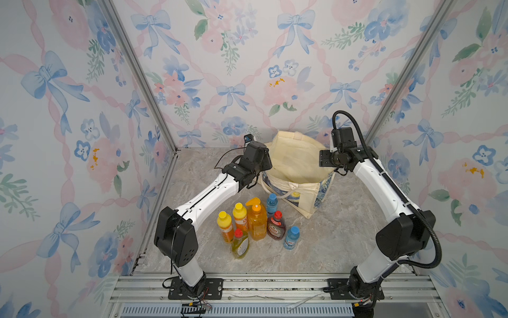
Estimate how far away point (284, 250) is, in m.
0.858
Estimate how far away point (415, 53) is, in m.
0.824
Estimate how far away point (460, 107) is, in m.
0.668
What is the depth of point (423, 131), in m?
0.819
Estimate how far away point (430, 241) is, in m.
0.779
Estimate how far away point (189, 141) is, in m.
1.235
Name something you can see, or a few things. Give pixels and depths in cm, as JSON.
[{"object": "blue bottle at back", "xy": [272, 203], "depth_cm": 85.9}, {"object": "dark red Fairy bottle", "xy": [276, 228], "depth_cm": 80.3}, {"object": "yellow-green red cap bottle", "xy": [241, 244], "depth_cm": 75.0}, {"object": "aluminium base rail frame", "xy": [418, 290], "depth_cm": 77.5}, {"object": "orange pump soap bottle", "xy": [257, 216], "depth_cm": 79.1}]
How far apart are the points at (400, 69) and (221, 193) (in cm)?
97.7
